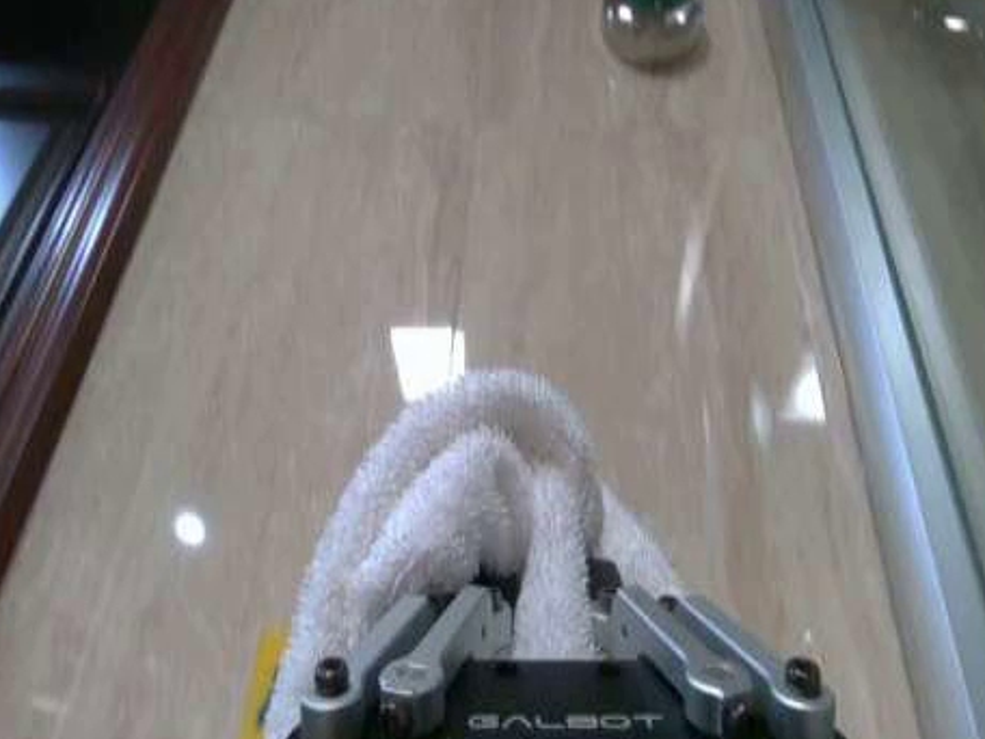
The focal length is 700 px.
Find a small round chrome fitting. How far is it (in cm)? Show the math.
Pixel: (655, 14)
Opposite edges: (604, 13), (702, 2)
Span in the image = √((702 − 604)² + (13 − 2)²) = 99 px
Physical span ≈ 9.0 cm
Depth = focal length × physical span ÷ span in the image = 700 × 9.0 ÷ 99 = 63.6 cm
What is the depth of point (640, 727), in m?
0.124
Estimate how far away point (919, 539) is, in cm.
38.3
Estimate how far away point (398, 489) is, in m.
0.186
